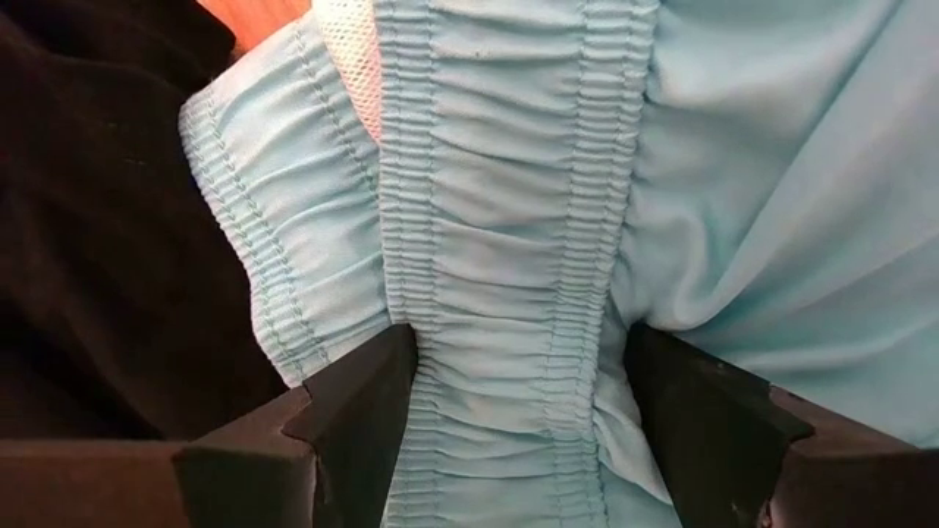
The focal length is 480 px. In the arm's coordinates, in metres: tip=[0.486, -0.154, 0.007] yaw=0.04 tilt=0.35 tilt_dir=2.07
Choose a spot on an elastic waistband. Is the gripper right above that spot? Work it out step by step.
Elastic waistband: at (499, 383)
Where the gripper would land: (518, 346)
Gap right in the picture ≈ -0.003 m
Gap up in the picture ≈ -0.006 m
Picture right, in the arm's axes = (cos(yaw), sin(yaw)) = (cos(0.04), sin(0.04)) = (0.999, 0.040)
Picture up, in the arm's axes = (-sin(yaw), cos(yaw)) = (-0.040, 0.999)
Move = gap right * picture right + gap up * picture up = -0.003 * (0.999, 0.040) + (-0.006) * (-0.040, 0.999) = (-0.003, -0.006) m
New position = tip + move = (0.486, -0.154) + (-0.003, -0.006) = (0.483, -0.160) m
Distance to move = sqrt((-0.003)^2 + (-0.006)^2) = 0.007 m
Lined up (within 0.02 m)? 0.007 < 0.02, so yes
